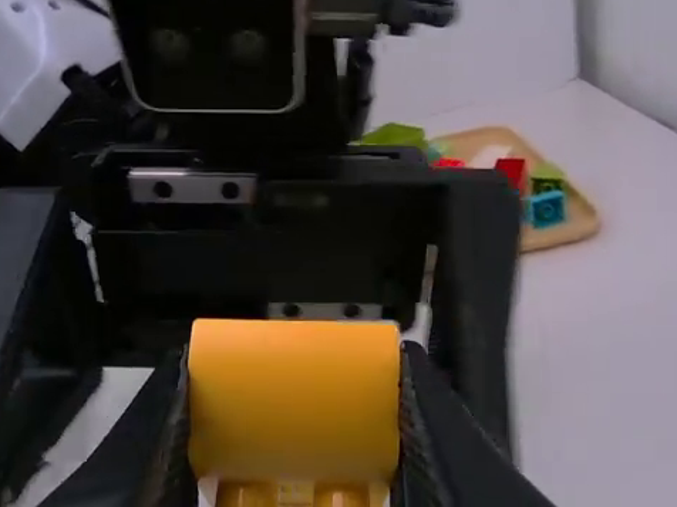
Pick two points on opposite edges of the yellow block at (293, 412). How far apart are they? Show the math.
Physical size ≈ 2.3 cm
Edge pixels: (292, 477), (295, 321)
Size in pixels = √((295 − 292)² + (477 − 321)²) = 156 px
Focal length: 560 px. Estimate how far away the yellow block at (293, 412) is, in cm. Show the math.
Distance = focal length × physical size / size in pixels = 560 × 2.3 / 156 = 8.3 cm
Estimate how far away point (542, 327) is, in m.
0.42
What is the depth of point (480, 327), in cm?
11.7
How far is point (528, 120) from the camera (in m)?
0.75
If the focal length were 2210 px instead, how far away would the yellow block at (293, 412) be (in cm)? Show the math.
Distance = focal length × physical size / size in pixels = 2210 × 2.3 / 156 = 32.6 cm
